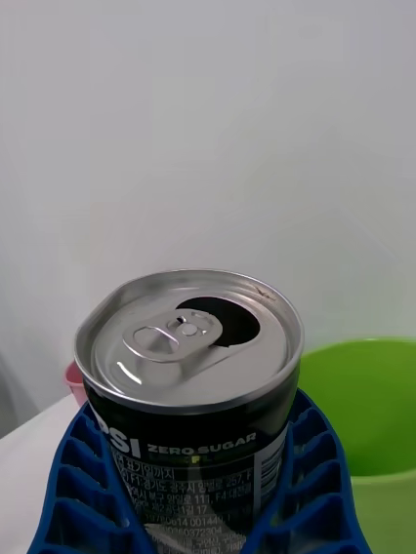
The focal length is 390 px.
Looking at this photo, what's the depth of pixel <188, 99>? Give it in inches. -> 16.0 in
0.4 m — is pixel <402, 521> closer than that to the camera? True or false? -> true
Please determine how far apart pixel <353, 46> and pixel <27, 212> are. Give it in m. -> 0.656 m
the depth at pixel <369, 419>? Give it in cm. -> 36.0 cm
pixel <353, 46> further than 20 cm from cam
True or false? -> true
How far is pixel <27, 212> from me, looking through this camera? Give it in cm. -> 74.6 cm
